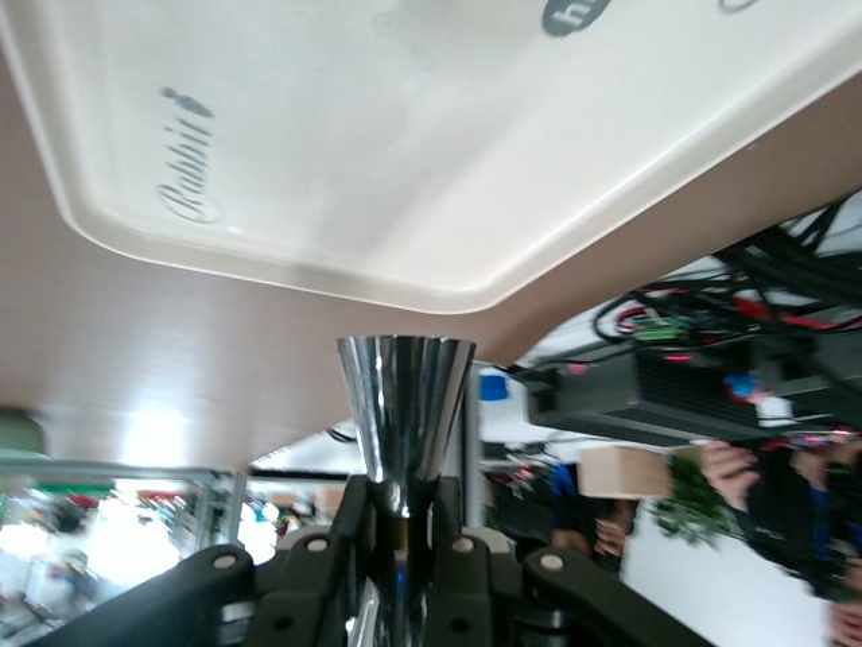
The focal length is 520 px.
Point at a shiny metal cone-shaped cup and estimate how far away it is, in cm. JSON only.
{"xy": [406, 380], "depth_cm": 13.7}
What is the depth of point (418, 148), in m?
0.204
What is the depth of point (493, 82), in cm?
17.2
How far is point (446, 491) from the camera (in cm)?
14.8
